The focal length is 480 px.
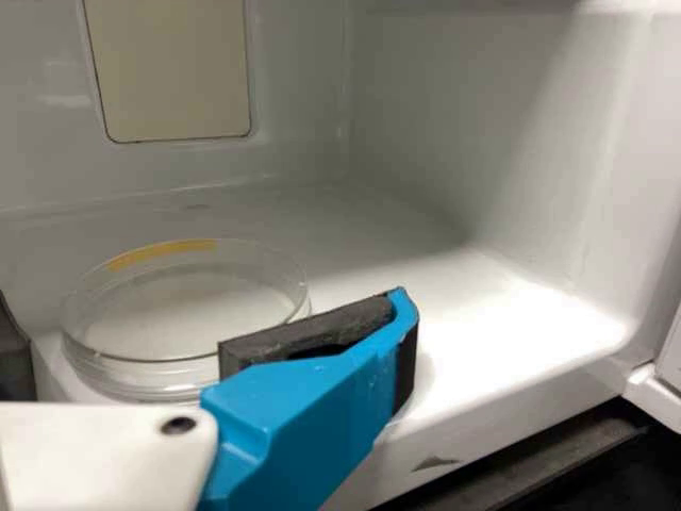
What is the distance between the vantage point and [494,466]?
0.631 feet

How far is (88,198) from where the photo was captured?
0.34 metres

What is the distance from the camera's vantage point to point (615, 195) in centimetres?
18.8

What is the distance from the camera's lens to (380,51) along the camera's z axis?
320 mm

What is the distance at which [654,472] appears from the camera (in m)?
0.22

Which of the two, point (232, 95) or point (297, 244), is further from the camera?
point (232, 95)

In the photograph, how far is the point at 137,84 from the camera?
321mm

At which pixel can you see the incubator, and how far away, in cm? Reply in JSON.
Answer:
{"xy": [500, 309], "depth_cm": 21.6}

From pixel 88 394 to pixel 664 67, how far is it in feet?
0.75

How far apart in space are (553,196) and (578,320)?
55 mm

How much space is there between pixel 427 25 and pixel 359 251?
0.13m

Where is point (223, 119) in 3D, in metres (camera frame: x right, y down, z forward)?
(-0.082, -0.096, 0.351)

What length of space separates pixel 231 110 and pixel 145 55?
0.212 feet

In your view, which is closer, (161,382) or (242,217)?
(161,382)

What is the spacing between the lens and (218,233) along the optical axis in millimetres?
289

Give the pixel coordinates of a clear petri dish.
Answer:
(182,313)

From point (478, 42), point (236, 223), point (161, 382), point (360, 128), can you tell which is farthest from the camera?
point (360, 128)

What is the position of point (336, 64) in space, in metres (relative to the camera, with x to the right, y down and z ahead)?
(0.000, -0.141, 0.362)

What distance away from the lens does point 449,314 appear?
0.701 feet
